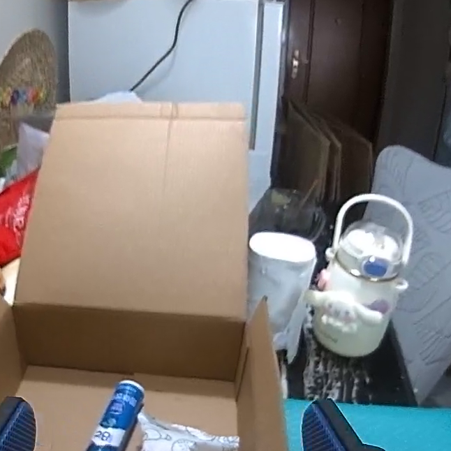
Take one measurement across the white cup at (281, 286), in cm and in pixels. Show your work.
Actual size ≈ 14.3 cm
Edges: (278, 352), (284, 233)
Size in pixels = √((284 − 278)² + (352 − 233)²) = 119 px
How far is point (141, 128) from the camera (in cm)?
46.4
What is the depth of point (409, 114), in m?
2.753
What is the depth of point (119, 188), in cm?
44.1
